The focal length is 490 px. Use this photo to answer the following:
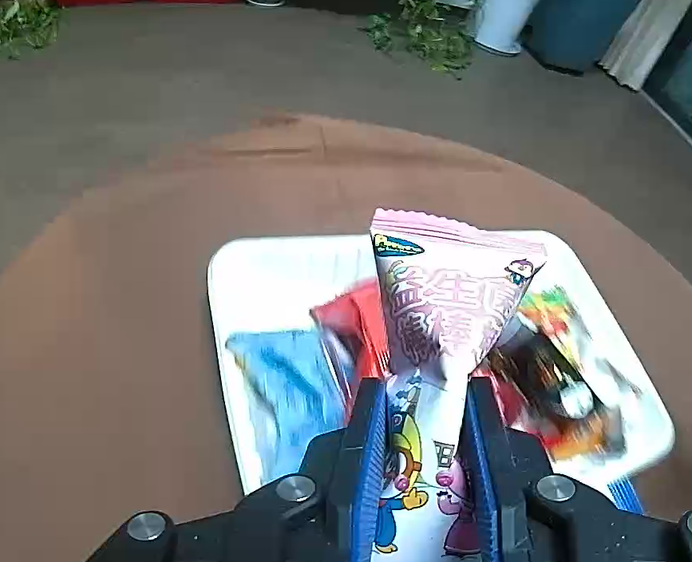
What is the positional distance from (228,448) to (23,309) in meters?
0.168

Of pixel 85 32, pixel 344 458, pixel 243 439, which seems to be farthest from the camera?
pixel 85 32

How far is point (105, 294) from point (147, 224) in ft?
0.221

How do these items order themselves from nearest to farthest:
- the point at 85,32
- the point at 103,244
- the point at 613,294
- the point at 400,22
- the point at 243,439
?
the point at 243,439
the point at 103,244
the point at 613,294
the point at 85,32
the point at 400,22

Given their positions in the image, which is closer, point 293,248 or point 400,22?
point 293,248

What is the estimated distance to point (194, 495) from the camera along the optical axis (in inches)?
9.41

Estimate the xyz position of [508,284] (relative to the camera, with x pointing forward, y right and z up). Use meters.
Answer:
(0.129, 0.044, -0.001)

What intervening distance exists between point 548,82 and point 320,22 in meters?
1.060

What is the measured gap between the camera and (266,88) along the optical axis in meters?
1.400

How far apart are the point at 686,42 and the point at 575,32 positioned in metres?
0.872

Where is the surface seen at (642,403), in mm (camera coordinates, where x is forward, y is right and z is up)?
(310, 216, -93)

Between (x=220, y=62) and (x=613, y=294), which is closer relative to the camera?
(x=613, y=294)

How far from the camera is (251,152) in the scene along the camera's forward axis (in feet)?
1.351

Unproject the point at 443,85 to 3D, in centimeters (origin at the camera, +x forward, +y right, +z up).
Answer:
(166.2, 33.6, 70.7)

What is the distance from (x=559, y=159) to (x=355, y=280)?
4.859 ft

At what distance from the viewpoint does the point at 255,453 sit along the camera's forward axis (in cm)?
24.3

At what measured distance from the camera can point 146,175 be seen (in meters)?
0.377

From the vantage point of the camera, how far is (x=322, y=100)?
141.7cm

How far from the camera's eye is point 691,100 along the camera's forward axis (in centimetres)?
219.2

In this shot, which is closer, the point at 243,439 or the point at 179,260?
the point at 243,439

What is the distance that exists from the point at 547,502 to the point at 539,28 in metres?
2.491

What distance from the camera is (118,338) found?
28.6 centimetres

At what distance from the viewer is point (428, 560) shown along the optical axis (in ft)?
0.294
